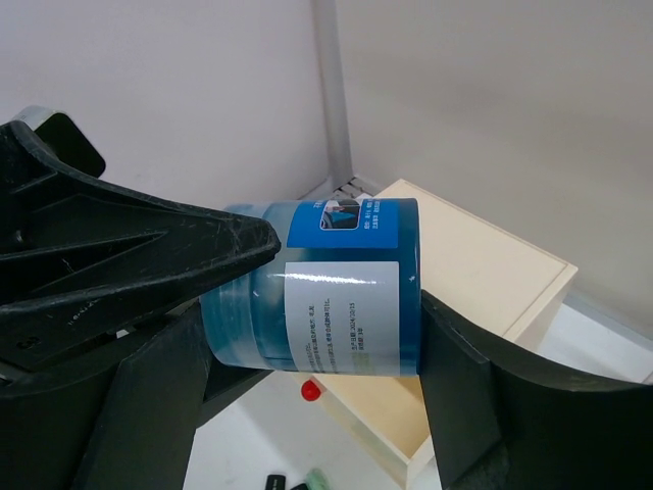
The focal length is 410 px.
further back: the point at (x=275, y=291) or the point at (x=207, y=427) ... The point at (x=207, y=427).
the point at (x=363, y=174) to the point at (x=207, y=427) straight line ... 23.6in.
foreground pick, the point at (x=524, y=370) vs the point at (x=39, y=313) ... The point at (x=524, y=370).
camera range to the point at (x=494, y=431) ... 2.8in.
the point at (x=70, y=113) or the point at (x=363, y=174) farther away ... The point at (x=363, y=174).
